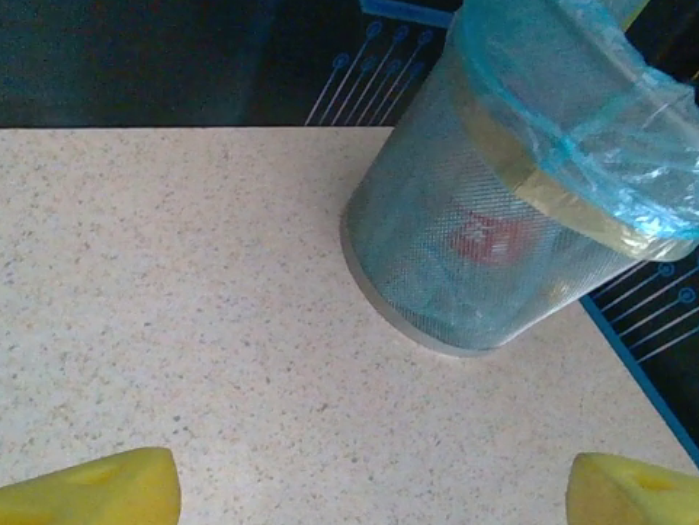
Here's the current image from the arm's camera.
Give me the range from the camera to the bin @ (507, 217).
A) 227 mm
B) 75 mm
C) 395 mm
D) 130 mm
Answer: C) 395 mm
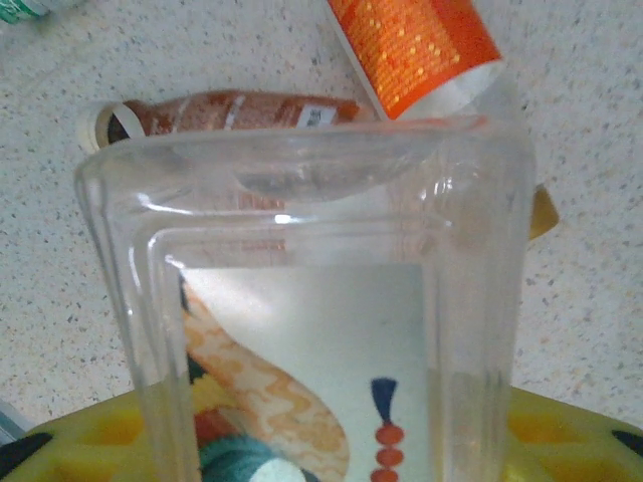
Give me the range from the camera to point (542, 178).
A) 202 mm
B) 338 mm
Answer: A) 202 mm
